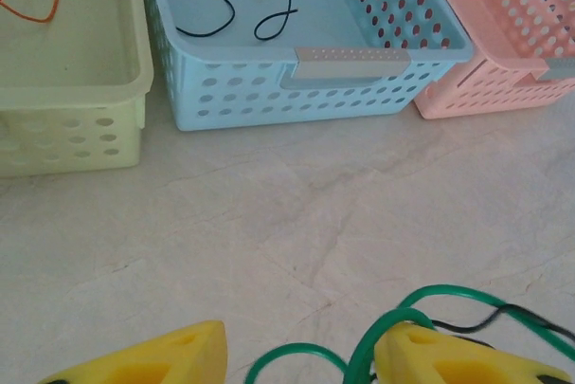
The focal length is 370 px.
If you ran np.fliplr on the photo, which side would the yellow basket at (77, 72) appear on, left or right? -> Right
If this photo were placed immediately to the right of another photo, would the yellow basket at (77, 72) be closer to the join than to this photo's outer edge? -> Yes
